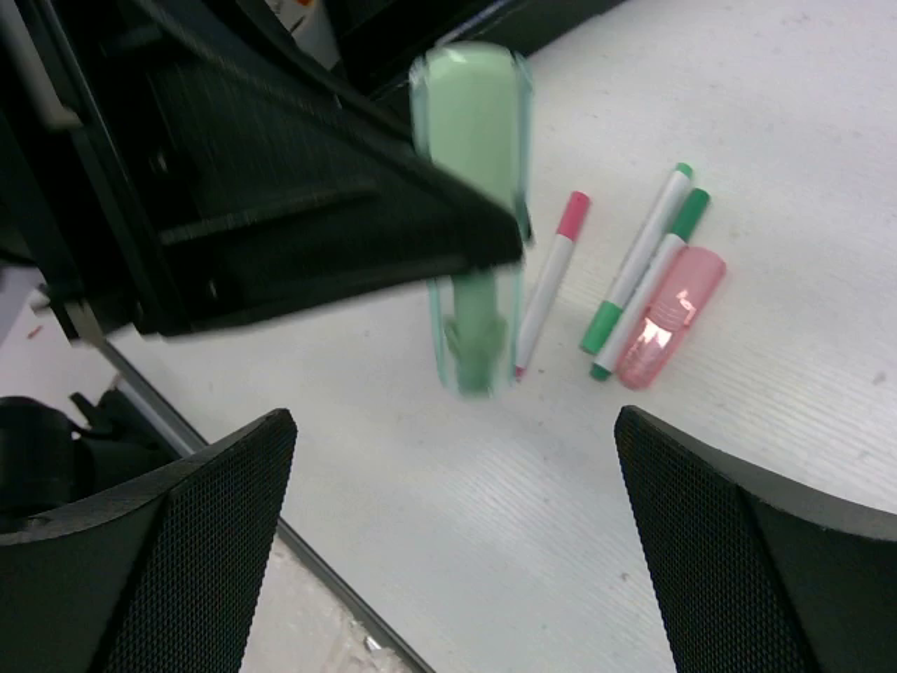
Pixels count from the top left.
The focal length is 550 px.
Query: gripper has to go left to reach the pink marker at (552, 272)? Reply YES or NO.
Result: NO.
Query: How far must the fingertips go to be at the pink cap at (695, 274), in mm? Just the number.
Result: 206
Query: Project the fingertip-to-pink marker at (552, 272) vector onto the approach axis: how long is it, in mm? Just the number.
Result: 170
